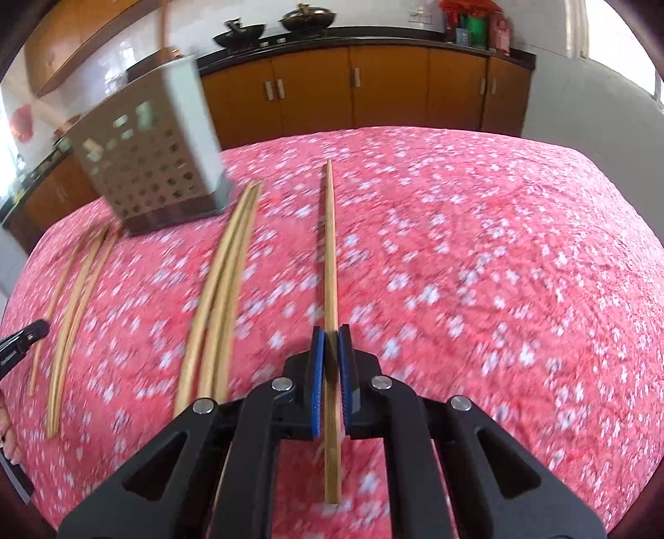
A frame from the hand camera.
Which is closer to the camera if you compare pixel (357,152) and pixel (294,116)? Of pixel (357,152) and pixel (294,116), the lower depth value goes to pixel (357,152).
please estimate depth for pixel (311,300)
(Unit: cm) Pixel (311,300) is at a depth of 14 cm.
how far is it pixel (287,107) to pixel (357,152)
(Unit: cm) The segment joining pixel (287,107) and pixel (357,152) has a length of 112 cm.
